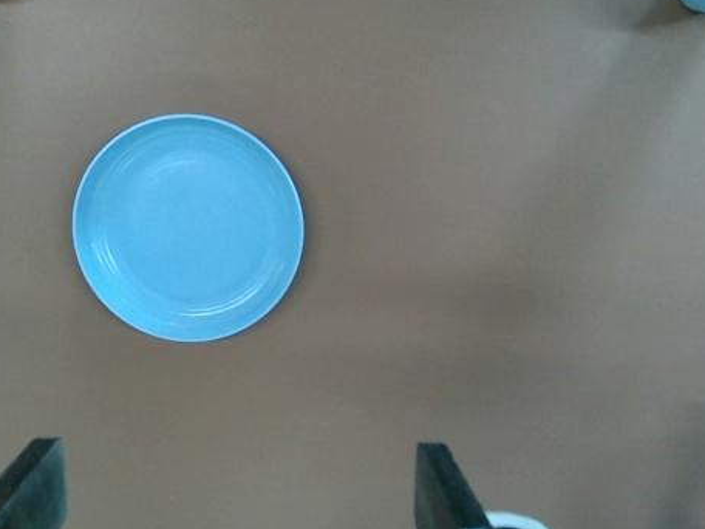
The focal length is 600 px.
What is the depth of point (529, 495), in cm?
59.3
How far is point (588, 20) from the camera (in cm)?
51.2
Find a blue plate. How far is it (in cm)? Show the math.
Pixel: (189, 226)
Edges: (71, 228), (305, 228)
Apparent size = 305 - 71 = 234 px
Actual size ≈ 20.4 cm
Distance = focal length · actual size / apparent size = 600 · 20.4 / 234 = 52.3 cm
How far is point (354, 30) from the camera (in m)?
0.51
